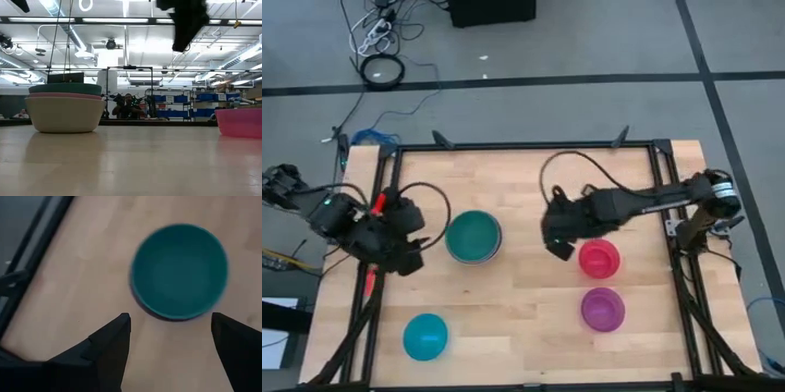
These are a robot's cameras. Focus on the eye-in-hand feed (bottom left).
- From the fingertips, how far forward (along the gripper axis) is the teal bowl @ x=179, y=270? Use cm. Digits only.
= 22.4
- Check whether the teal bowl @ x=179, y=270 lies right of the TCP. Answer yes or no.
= Yes
